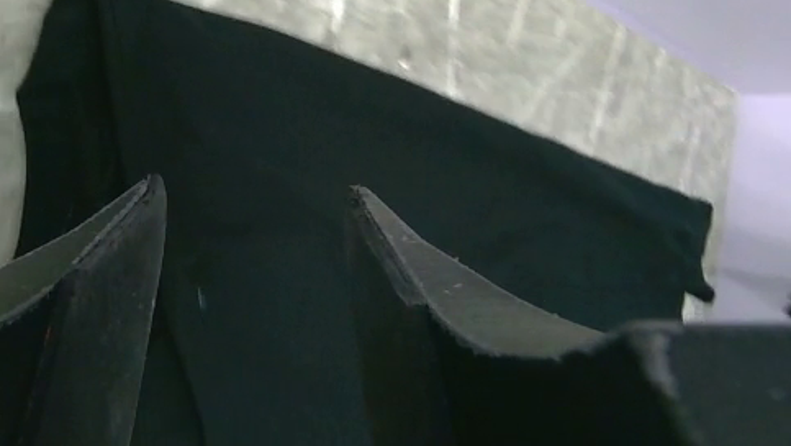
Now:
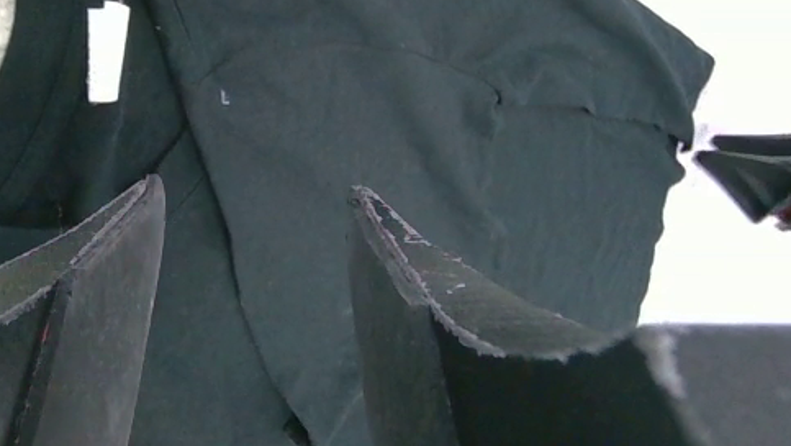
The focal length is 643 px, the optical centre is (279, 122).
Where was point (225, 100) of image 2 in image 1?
[203, 305]
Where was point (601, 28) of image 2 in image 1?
[583, 203]
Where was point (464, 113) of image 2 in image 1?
hidden
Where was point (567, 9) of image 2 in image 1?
[544, 189]
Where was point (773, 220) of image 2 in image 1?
hidden
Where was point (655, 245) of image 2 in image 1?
hidden
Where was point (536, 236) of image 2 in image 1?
hidden
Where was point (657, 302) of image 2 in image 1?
out of view
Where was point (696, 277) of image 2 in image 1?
hidden
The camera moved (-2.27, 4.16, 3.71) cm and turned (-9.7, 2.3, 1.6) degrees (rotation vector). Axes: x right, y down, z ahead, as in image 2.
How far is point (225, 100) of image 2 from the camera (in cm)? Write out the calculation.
Same point in image 1: (203, 305)
Lens distortion: small
Corrected for the turn = (203, 305) rotated by (9.7, -2.3, -1.6) degrees = (183, 195)
Shift in y = 195 - 100 = 95 px
Pixels from centre = 195 - 122 = 73 px
Depth = (focal length * move down - pixels from centre * move ahead) / shift = (643 * 4.16 - 73 * 3.71) / 95 = (2674.88 - 270.83) / 95 = 2404.05 / 95 = 25.3 cm
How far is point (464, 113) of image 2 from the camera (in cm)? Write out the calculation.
Same point in image 1: hidden, so can't triangulate
Depth ≈ 38.0 cm
